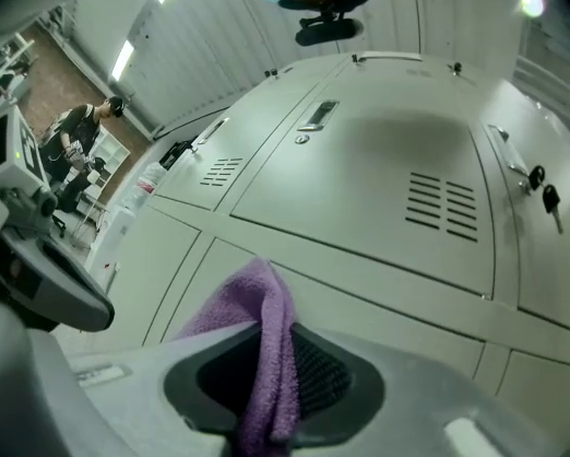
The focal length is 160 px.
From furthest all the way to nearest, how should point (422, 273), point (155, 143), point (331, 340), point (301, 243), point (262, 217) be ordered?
point (155, 143), point (262, 217), point (301, 243), point (422, 273), point (331, 340)

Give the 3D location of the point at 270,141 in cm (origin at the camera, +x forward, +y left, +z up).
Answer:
(24.6, 2.2, 13.7)

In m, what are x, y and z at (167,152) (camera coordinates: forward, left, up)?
(3.143, 2.666, 1.786)

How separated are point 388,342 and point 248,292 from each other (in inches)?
4.09

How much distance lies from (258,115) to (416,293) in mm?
398

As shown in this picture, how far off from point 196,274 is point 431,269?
224mm

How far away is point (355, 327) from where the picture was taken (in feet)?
0.326

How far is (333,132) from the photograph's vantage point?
20.6cm

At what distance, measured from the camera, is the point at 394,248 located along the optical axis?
0.378ft

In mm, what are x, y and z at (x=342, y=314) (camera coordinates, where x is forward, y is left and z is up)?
(107, -42, -61)

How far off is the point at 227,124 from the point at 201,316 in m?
0.422

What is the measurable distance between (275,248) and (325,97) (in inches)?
11.98

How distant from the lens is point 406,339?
0.083 m

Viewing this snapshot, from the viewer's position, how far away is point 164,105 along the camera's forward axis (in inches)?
101.37

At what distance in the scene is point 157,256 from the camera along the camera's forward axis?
0.214 m

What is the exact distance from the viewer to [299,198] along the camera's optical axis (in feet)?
0.556

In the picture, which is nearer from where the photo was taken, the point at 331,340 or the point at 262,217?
the point at 331,340

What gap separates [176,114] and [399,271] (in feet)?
14.343

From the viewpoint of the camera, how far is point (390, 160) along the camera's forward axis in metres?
0.155

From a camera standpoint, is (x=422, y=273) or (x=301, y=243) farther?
(x=301, y=243)

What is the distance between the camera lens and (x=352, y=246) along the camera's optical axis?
12.8 centimetres

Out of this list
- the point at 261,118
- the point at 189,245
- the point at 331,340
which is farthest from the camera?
the point at 261,118

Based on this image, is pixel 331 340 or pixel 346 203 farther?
pixel 346 203
